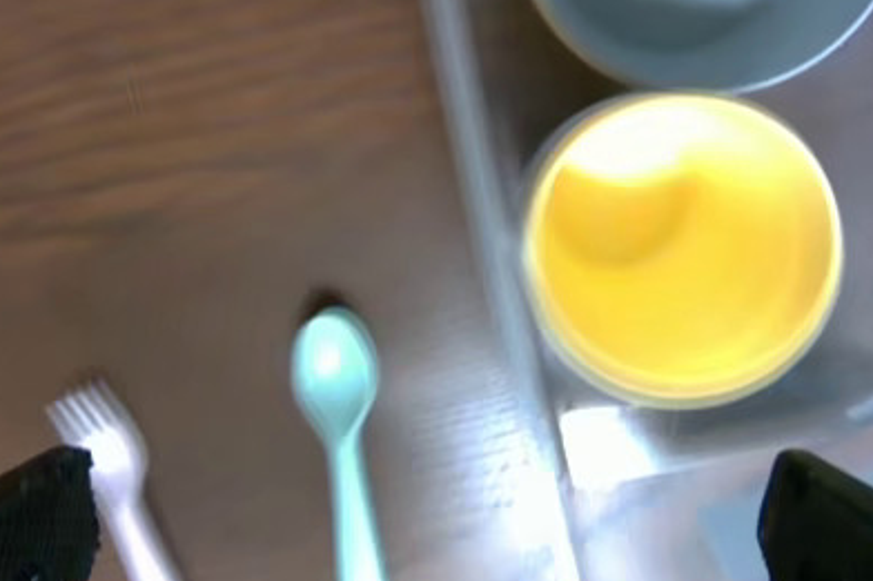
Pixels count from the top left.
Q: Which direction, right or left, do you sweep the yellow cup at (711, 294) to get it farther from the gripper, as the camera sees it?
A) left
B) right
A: B
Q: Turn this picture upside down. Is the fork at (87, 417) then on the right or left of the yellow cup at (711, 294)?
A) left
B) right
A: B
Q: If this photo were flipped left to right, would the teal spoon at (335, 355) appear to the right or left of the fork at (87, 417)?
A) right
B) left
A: B
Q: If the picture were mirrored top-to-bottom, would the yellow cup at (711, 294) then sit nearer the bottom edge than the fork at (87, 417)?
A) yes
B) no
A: A
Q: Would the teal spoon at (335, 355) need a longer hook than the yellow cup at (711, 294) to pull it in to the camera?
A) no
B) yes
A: B
